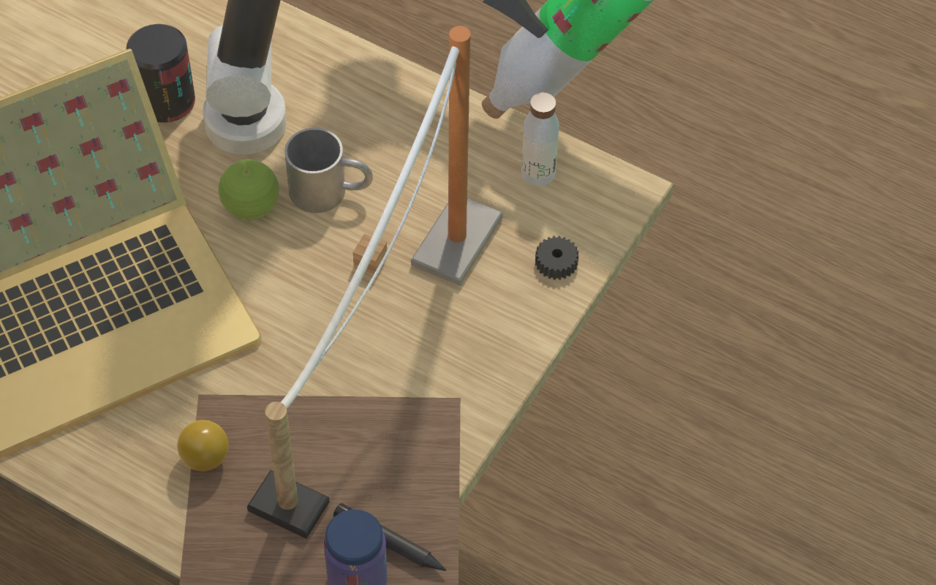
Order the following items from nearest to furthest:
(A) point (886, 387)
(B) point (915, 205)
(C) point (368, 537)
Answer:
1. (C) point (368, 537)
2. (A) point (886, 387)
3. (B) point (915, 205)

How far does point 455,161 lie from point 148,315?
406 mm

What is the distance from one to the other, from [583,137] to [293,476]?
129.2cm

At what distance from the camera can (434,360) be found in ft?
7.446

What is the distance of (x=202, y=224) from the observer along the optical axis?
2376 mm

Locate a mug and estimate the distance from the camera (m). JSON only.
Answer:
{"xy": [319, 170], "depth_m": 2.324}

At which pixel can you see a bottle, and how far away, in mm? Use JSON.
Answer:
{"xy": [540, 141], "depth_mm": 2343}

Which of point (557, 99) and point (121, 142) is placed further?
point (557, 99)

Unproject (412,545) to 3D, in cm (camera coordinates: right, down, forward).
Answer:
(-6.0, 27.4, 211.4)

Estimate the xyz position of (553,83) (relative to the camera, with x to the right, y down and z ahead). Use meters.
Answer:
(0.102, -0.251, 2.343)

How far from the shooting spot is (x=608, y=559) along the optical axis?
9.201ft

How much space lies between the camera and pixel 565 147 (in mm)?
2450

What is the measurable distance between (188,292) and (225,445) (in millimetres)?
232

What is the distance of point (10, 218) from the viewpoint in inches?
90.31

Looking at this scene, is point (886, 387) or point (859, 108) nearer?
point (886, 387)

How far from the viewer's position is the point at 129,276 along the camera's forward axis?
2.316 m

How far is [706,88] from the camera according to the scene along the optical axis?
10.844 ft

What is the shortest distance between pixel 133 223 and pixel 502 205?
0.448 meters

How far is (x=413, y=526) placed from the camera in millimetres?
2147
